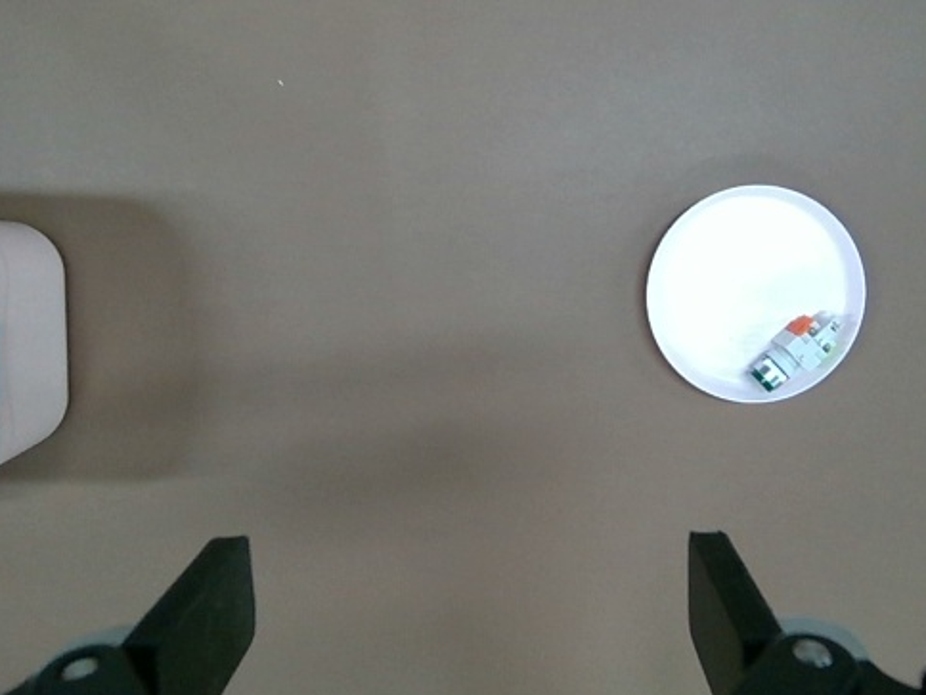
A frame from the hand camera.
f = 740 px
Q: Not the length, the width: how wide is the white plate? Answer in m.
A: 0.184 m.
